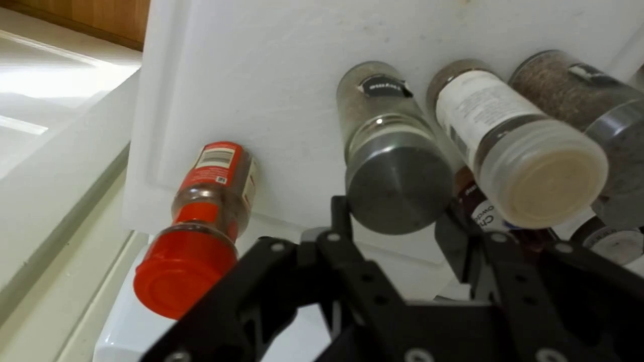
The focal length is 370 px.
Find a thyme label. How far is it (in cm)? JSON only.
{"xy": [385, 87], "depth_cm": 18.7}
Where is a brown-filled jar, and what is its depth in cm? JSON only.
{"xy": [563, 90], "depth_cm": 19.1}
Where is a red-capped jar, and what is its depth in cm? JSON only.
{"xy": [201, 221], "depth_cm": 18.4}
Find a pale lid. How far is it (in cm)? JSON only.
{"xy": [554, 180], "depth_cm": 14.7}
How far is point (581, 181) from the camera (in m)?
0.147
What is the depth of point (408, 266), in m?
0.329
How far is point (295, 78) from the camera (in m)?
0.227
